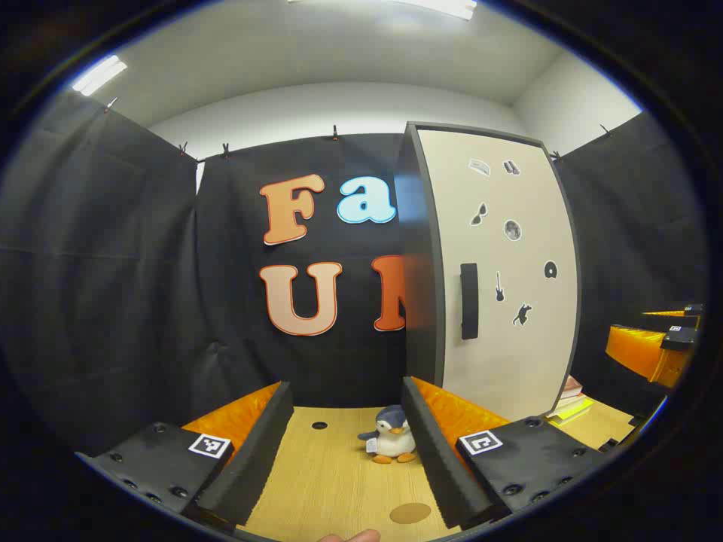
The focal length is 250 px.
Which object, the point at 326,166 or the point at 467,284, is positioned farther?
the point at 326,166

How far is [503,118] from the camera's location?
3.382ft

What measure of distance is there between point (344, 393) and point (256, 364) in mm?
416

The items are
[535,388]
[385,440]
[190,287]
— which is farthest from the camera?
[190,287]

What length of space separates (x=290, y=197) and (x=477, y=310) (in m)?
0.883

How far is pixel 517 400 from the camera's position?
14.92 inches

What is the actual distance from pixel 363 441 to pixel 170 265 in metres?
1.038

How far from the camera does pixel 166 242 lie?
2.447 feet

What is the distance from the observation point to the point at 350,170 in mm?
982

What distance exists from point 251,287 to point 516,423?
1.025 m

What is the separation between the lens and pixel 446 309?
1.359 ft

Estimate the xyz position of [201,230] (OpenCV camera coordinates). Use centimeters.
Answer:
(-73.5, -21.6, 93.7)

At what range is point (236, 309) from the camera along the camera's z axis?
0.939 metres

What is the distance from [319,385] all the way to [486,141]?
1132mm

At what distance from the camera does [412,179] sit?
511mm

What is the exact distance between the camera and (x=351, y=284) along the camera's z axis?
94.4cm

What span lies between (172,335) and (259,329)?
1.247 feet

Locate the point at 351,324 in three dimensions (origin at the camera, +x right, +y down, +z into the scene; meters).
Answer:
(-0.039, 0.237, 0.939)

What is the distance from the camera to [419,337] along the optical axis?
559mm

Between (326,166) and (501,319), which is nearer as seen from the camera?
(501,319)

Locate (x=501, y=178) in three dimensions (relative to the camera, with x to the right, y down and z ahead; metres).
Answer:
(0.296, -0.221, 0.417)

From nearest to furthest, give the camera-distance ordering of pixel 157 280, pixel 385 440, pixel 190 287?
pixel 385 440 → pixel 157 280 → pixel 190 287
